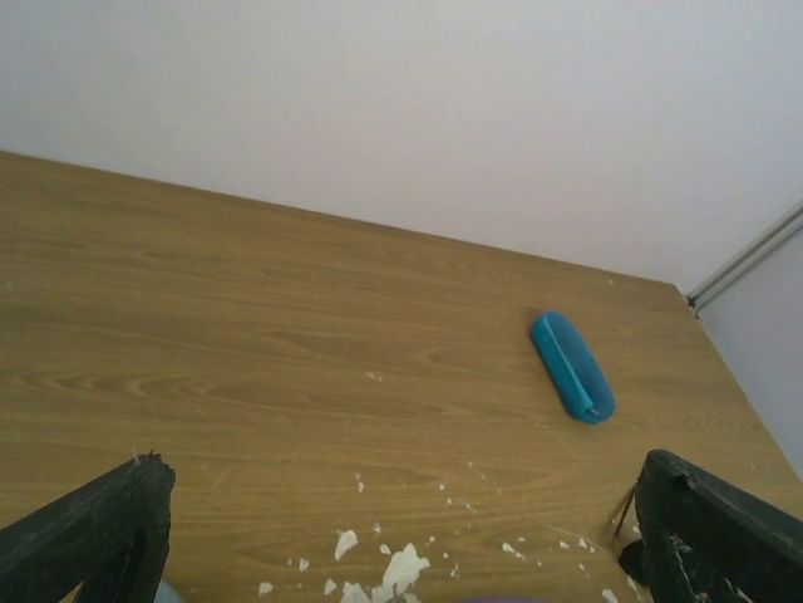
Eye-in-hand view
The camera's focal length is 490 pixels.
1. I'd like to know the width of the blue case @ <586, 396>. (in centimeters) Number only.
6.0
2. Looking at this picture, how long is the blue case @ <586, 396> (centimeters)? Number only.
15.6
